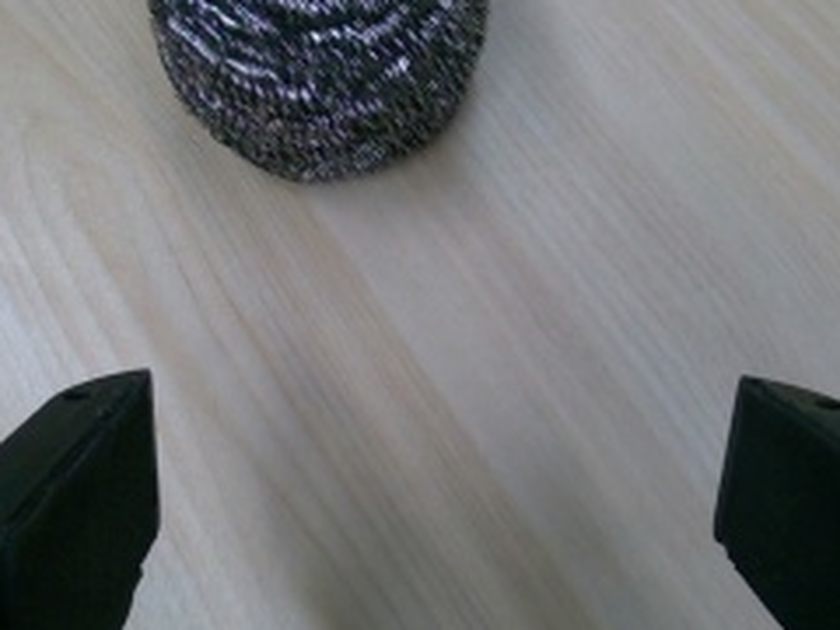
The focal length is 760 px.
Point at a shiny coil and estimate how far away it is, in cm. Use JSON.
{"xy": [316, 29], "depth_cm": 11.2}
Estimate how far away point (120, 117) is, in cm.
15.4
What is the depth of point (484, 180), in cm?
14.5
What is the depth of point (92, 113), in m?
0.154
